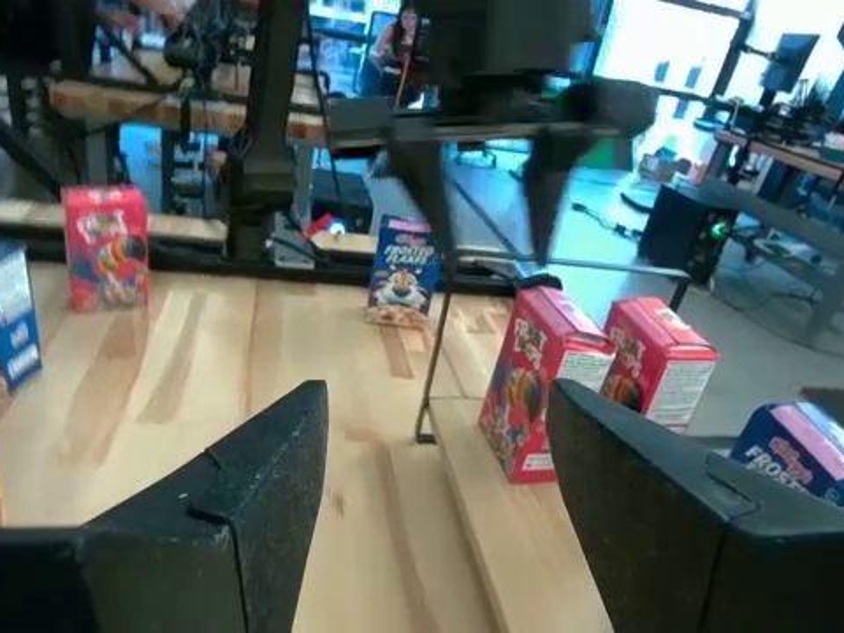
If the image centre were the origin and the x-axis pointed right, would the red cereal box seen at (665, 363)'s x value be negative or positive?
Positive.
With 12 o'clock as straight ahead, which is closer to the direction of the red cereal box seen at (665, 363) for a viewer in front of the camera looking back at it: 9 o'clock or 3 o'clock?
9 o'clock.
